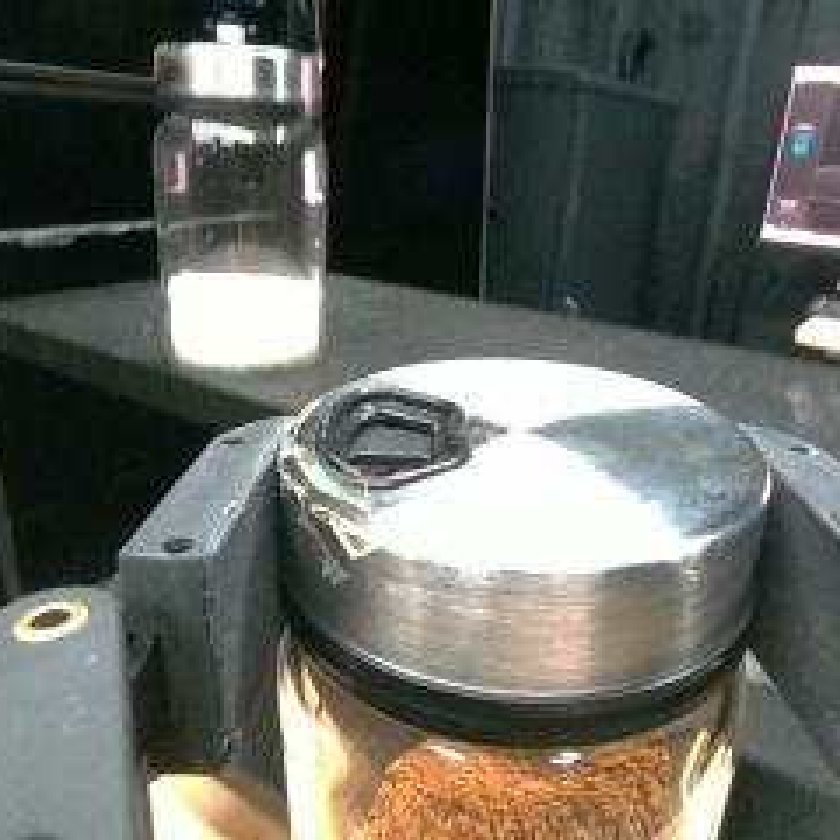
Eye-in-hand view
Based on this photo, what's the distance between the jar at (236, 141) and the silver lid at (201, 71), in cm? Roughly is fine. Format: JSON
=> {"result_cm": 2}
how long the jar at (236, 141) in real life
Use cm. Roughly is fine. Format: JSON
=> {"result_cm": 10}
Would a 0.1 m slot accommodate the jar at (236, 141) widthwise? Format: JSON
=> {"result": true}
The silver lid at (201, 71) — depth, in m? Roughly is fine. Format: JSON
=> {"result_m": 0.24}
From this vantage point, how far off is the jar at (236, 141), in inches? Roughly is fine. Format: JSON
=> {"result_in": 10}
